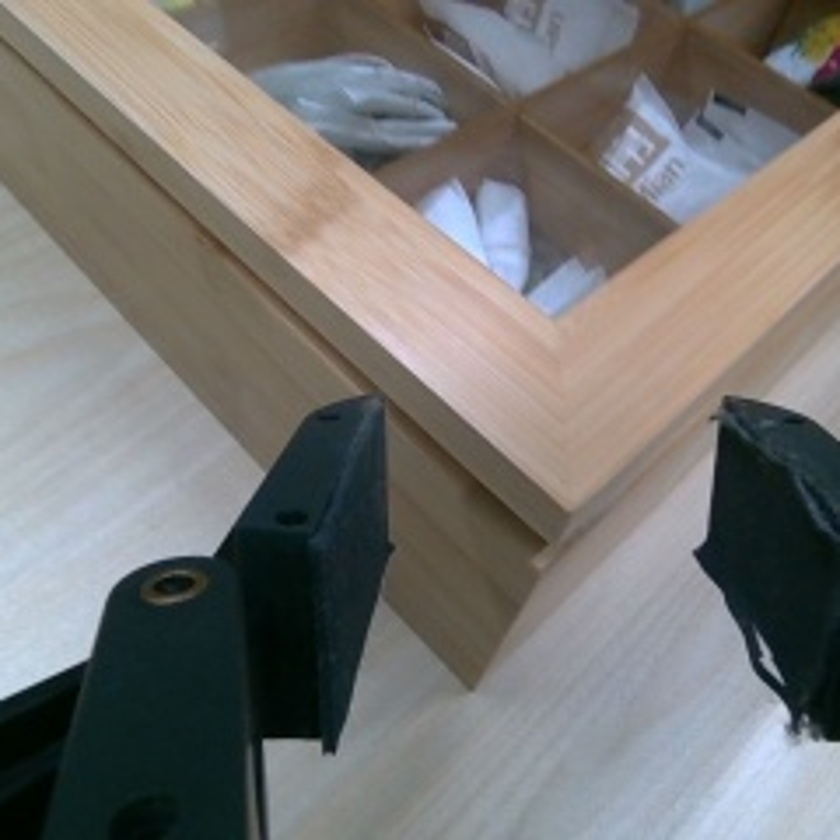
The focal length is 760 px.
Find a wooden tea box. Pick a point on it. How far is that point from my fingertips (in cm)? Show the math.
Where the fingertips would meet: at (559, 463), depth: about 11.2 cm
Wooden tea box: at (257, 246), depth: about 12.4 cm
Forward = object depth - fingertip depth = 12.4 - 11.2 = 1.2 cm
Right of the fingertips: about -4.8 cm
Down from the fingertips: about -3.5 cm
Total distance = sqrt(forward^2 + right^2 + down^2) = sqrt(1.2^2 + (-4.8)^2 + (-3.5)^2) = 6.1 cm
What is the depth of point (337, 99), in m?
0.160
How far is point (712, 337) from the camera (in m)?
0.123
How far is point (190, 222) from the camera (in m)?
0.141
